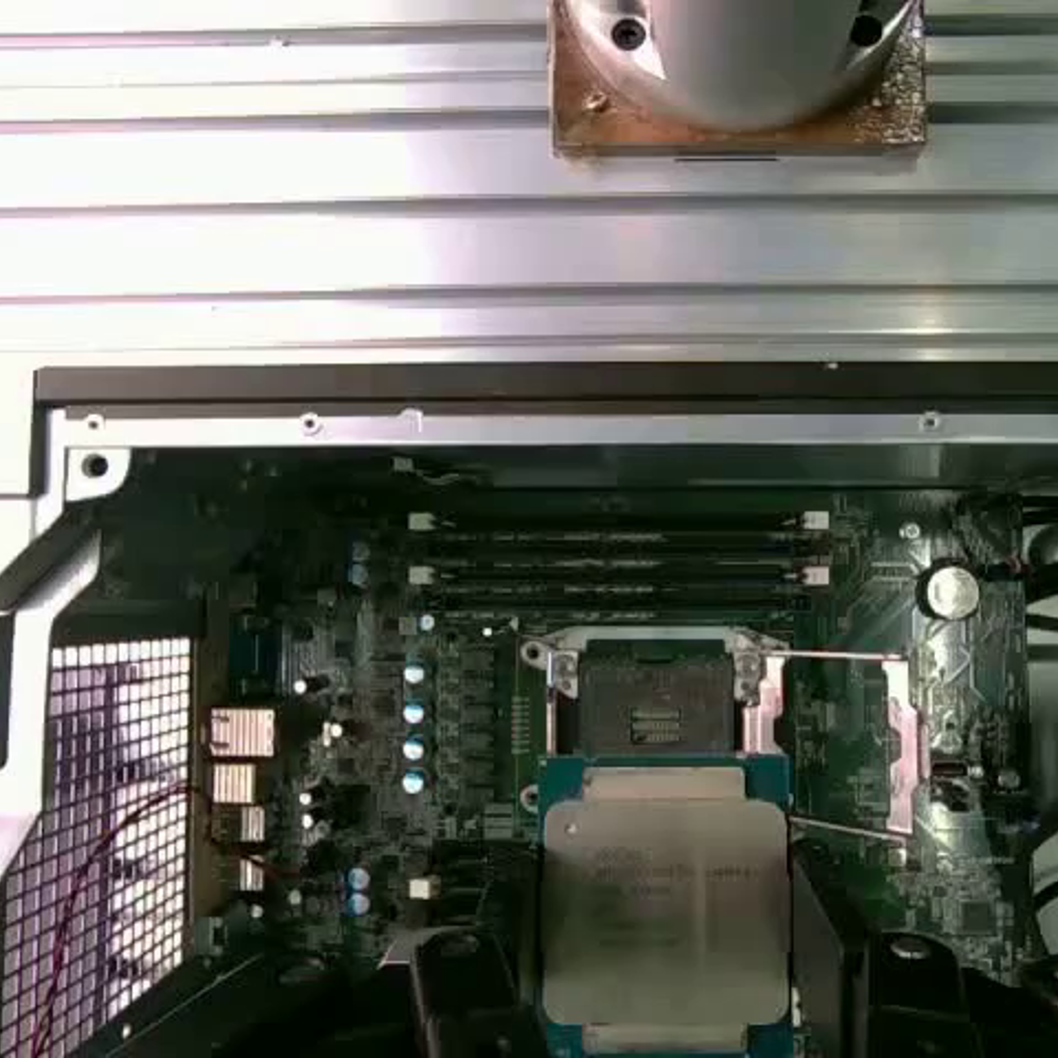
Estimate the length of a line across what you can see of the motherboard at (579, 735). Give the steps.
Physical size ≈ 30.3 cm
Endpoints: (212, 714), (1029, 761)
Apparent size = √((1029 − 212)² + (761 − 714)²) = 818 px
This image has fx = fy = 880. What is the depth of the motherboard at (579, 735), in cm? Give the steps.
Distance = focal length × physical size / apparent size = 880 × 30.3 / 818 = 32.6 cm
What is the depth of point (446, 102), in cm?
37.6
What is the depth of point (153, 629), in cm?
28.0
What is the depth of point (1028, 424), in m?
0.19
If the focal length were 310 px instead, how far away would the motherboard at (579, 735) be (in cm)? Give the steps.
Distance = focal length × physical size / apparent size = 310 × 30.3 / 818 = 11.5 cm
